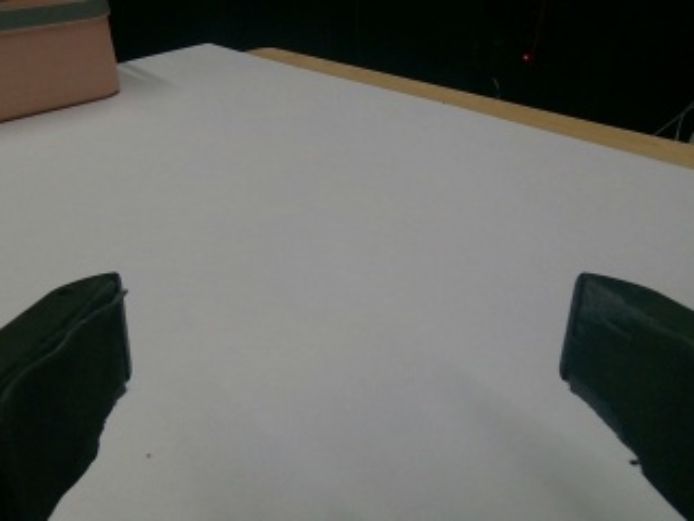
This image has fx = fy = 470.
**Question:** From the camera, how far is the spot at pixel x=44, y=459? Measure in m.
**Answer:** 0.058 metres

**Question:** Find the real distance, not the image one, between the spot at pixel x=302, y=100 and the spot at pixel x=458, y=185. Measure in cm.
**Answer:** 20.6 centimetres

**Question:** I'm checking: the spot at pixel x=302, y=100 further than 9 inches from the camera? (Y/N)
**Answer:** Y

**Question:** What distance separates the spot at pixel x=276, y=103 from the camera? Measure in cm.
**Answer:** 43.9 centimetres

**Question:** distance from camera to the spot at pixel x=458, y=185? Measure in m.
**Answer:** 0.304 metres

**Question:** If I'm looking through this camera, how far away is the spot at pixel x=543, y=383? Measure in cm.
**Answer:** 17.7 centimetres

